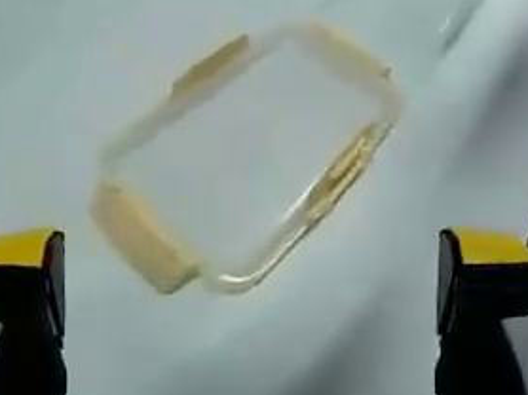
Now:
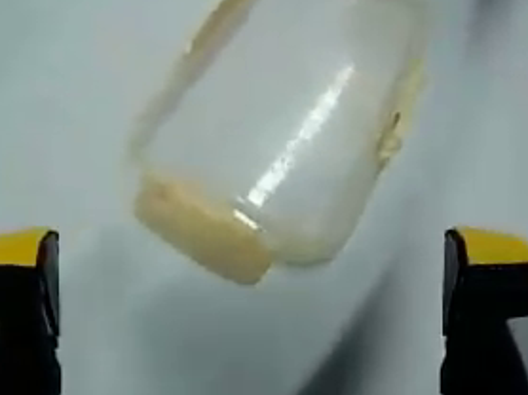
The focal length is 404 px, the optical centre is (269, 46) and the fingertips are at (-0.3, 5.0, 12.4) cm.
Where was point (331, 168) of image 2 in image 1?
[267, 217]
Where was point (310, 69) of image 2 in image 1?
[274, 134]
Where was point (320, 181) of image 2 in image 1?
[253, 226]
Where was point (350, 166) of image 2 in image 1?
[284, 219]
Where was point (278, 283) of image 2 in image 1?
[197, 301]
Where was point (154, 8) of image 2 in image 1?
[156, 56]
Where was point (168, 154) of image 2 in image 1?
[132, 175]
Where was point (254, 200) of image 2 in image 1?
[192, 227]
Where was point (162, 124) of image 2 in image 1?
[135, 148]
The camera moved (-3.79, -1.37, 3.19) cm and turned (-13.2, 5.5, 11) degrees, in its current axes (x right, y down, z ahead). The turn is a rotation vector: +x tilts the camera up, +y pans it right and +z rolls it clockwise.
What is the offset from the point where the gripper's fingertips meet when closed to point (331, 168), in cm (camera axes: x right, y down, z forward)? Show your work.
Same point in image 1: (267, 217)
Lens distortion: large, but it has little effect on this depth
Without the rotation = (267, 217) rotated by (13.2, -5.5, -11) degrees = (252, 117)
Shift in x = 252 - 331 = -79 px
Pixels from centre = 252 - 269 = -17 px
Depth = (focal length * move right - pixels from centre * move ahead) / shift = (404 * (-3.79) - (-17) * 3.19) / (-79) = (-1531.16 - (-54.23)) / (-79) = -1476.93 / (-79) = 18.7 cm
Right of the camera: about 3.0 cm
Down from the camera: about 5.9 cm
From the fingertips = (right, down, depth) - fingertips = (3.0, 5.9, 18.7) - (-0.3, 5.0, 12.4) = (3.3, 0.9, 6.3) cm
If I closed now, would that point be between the fingertips? no
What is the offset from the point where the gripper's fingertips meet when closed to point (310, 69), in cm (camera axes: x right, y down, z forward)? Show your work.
Same point in image 1: (274, 134)
Lens distortion: small
Without the rotation = (274, 134) rotated by (13.2, -5.5, -11) degrees = (243, 41)
Shift in x = 243 - 310 = -67 px
Pixels from centre = 243 - 269 = -26 px
Depth = (focal length * move right - pixels from centre * move ahead) / shift = (404 * (-3.79) - (-26) * 3.19) / (-67) = (-1531.16 - (-82.94)) / (-67) = -1448.22 / (-67) = 21.6 cm
Right of the camera = (x - centre x) * depth / focal length = (310 - 269) * 21.6 / 404 = 2.2 cm
Down from the camera = (y - centre y) * depth / focal length = (69 - 46) * 21.6 / 404 = 1.2 cm
From the fingertips = (right, down, depth) - fingertips = (2.2, 1.2, 21.6) - (-0.3, 5.0, 12.4) = (2.5, -3.8, 9.2) cm
If I closed now, would that point be between the fingertips? no
